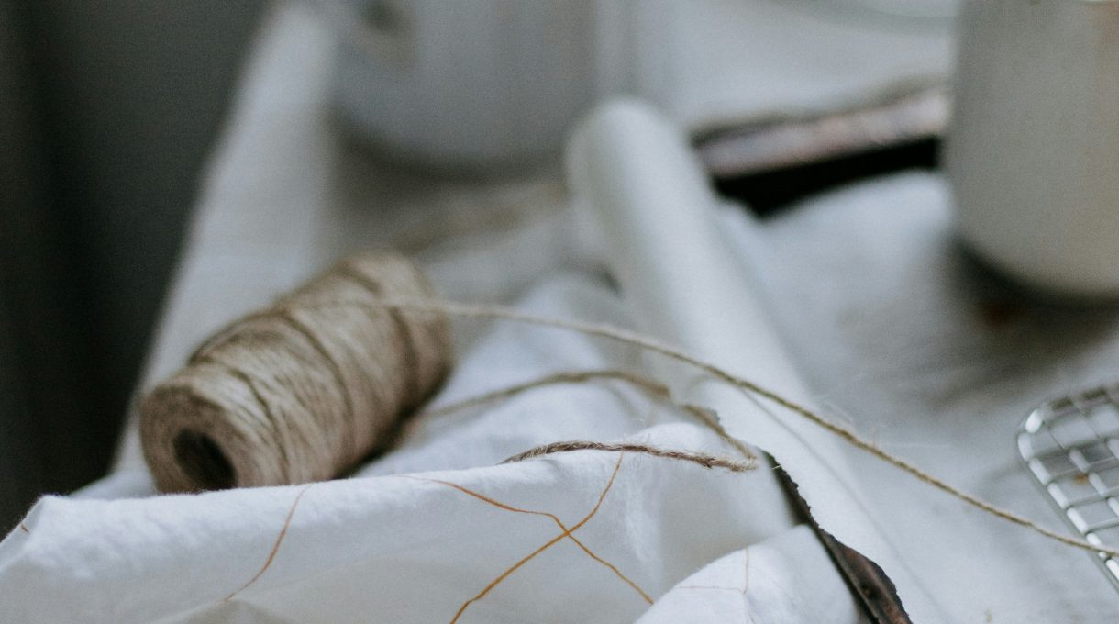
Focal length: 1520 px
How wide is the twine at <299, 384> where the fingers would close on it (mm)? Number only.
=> 52
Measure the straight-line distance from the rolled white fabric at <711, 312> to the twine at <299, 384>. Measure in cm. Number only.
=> 12.5
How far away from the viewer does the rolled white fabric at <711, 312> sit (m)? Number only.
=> 0.460
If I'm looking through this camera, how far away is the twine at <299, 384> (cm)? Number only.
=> 43.0
